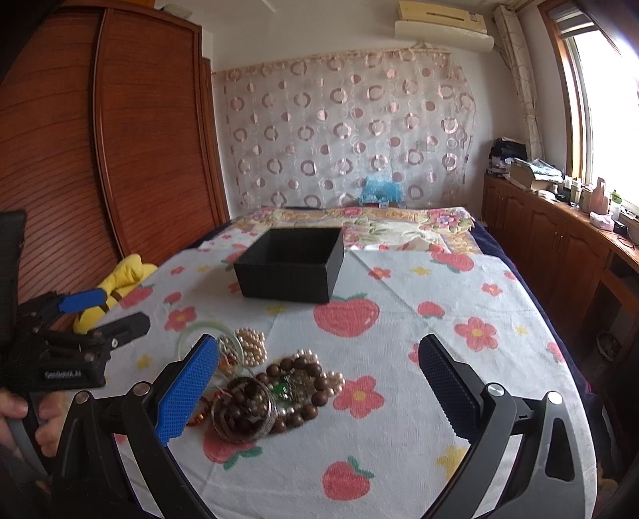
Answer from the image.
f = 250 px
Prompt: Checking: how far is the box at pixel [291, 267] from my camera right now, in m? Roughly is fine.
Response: About 0.29 m

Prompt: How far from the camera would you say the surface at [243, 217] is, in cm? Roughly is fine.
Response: About 147 cm

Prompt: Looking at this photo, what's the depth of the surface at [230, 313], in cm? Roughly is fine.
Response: About 31 cm

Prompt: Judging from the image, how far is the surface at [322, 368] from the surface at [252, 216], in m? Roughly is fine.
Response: About 1.40 m

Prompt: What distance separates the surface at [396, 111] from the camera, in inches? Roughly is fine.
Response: About 67 in

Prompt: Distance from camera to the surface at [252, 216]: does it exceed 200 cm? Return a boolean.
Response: False

